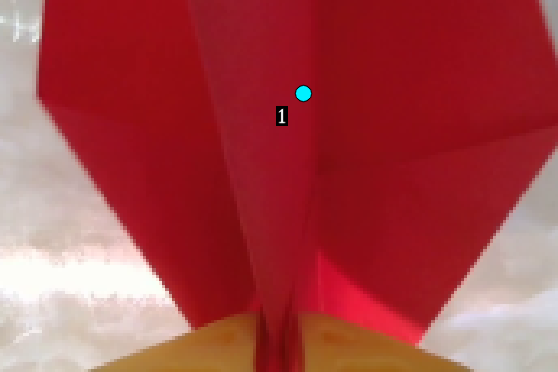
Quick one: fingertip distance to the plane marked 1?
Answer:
0.049m
